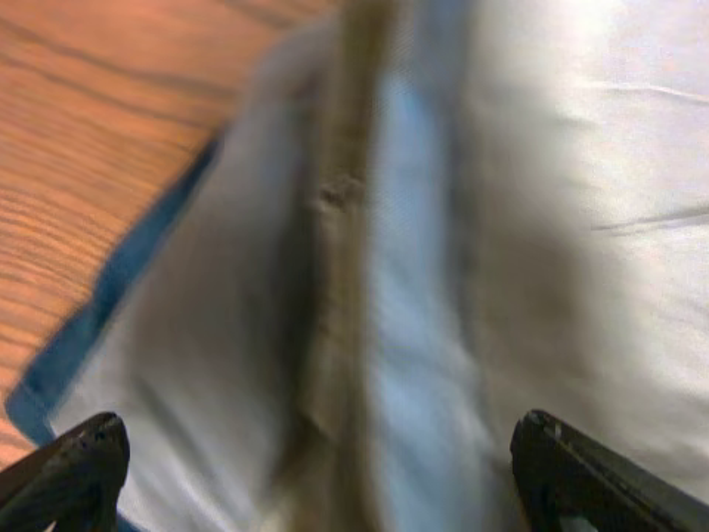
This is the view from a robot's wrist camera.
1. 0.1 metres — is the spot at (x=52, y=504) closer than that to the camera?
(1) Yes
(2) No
(1) Yes
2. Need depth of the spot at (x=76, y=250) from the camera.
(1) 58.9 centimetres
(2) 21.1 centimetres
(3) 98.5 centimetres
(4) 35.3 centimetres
(2) 21.1 centimetres
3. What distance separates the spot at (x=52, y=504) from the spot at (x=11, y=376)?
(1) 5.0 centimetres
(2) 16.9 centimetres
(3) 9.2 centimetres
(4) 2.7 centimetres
(2) 16.9 centimetres
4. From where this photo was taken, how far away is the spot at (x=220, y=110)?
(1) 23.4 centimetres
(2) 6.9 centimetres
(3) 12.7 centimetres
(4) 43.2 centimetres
(1) 23.4 centimetres
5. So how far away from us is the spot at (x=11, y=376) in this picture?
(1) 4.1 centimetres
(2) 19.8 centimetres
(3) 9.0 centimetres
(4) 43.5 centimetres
(2) 19.8 centimetres
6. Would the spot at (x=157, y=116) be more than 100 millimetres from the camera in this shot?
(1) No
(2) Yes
(2) Yes
